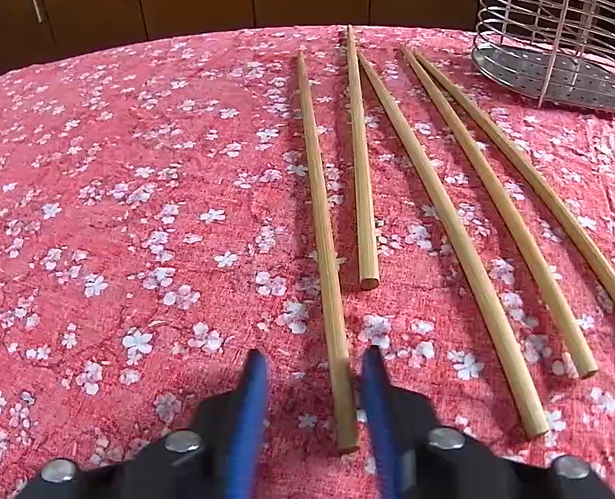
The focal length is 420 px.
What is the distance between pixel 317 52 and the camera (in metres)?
0.291

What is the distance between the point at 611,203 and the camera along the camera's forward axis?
0.175 m

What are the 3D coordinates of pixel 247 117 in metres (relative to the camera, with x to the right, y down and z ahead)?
(-0.034, -0.076, 0.230)

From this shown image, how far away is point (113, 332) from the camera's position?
13.9 cm

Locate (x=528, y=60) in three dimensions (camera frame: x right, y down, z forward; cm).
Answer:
(16.6, -14.3, 26.2)

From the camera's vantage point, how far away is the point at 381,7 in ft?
3.889

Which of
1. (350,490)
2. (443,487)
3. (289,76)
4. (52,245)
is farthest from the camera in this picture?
(289,76)

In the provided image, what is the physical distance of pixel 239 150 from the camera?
20.8 cm

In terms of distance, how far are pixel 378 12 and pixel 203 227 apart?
1.312 metres

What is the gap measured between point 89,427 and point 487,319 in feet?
0.453

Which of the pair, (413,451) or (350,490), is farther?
(350,490)

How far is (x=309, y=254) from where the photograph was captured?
16.0 centimetres

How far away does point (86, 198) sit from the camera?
0.620 feet

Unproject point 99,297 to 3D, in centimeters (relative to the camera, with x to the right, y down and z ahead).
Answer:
(-8.1, 1.8, 14.9)

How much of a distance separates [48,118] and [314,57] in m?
0.201

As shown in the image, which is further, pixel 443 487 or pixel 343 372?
pixel 343 372

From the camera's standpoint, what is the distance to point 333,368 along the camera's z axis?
0.123m

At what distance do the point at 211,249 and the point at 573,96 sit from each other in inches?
10.24

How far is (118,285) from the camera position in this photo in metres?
0.153

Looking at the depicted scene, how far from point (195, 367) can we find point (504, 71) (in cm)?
26.7

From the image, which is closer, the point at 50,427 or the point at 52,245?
the point at 50,427

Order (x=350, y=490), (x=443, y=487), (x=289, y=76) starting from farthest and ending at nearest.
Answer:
1. (x=289, y=76)
2. (x=350, y=490)
3. (x=443, y=487)

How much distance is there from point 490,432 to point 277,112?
0.195 meters
